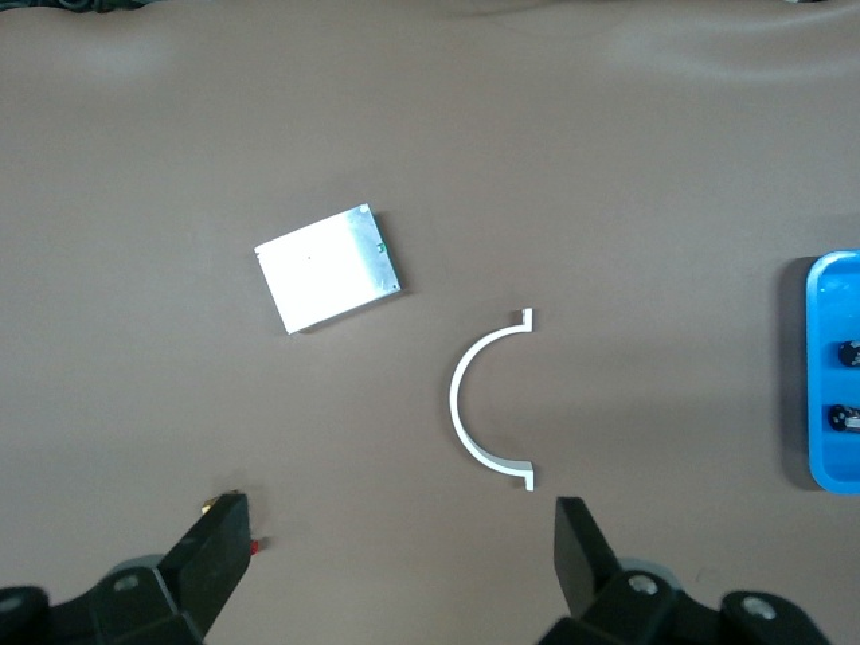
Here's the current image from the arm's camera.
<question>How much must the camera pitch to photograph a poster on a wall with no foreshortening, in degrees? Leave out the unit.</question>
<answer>89</answer>
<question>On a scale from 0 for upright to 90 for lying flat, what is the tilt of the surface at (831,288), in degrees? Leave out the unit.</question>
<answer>89</answer>
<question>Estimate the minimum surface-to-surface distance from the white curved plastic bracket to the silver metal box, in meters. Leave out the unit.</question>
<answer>0.10</answer>
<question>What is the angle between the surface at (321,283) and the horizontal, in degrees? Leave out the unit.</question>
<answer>1</answer>
